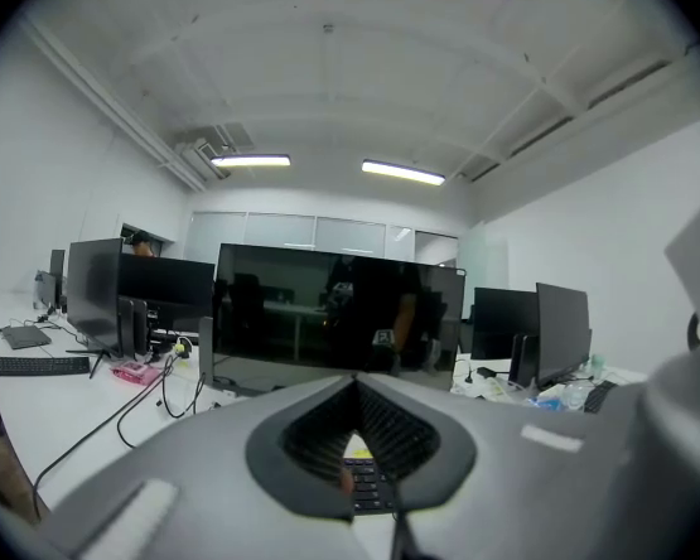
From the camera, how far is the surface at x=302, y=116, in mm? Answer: ~1928 millimetres
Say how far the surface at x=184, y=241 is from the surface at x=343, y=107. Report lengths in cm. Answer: ~320.5 centimetres
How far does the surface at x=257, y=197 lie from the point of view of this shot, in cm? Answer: ~277.0 centimetres
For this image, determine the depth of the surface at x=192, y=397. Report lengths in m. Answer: ~0.412 metres
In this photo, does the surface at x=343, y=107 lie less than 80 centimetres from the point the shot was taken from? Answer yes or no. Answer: no
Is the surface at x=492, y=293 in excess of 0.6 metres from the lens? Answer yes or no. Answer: yes
